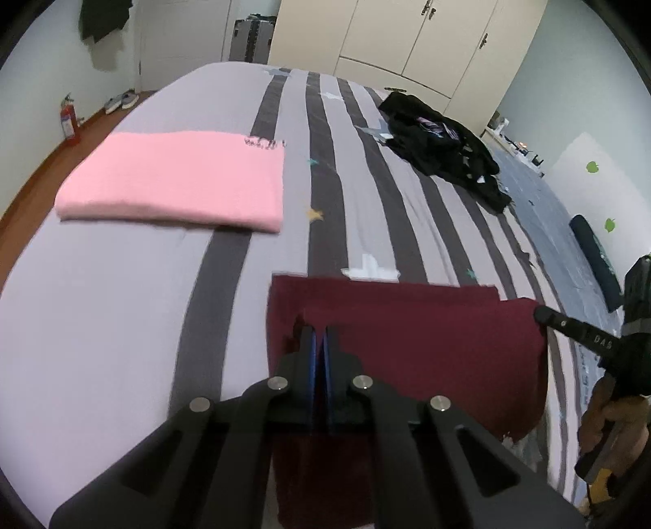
So which is further, the surface at x=294, y=222 or the surface at x=125, y=278?
surface at x=294, y=222
How far apart are the surface at x=228, y=213 and the surface at x=125, y=278 in real space, point to point in centimeters? Digits only.
11.6
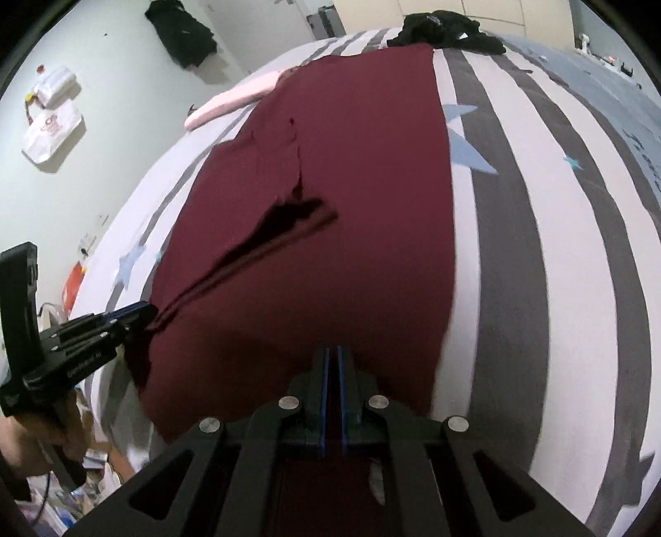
So which is further, the surface at x=270, y=206 or the surface at x=472, y=281?
surface at x=270, y=206
How far apart are the surface at x=348, y=294 and the surface at x=331, y=168 in real space, point to point in centimeters? Digits only.
10.9
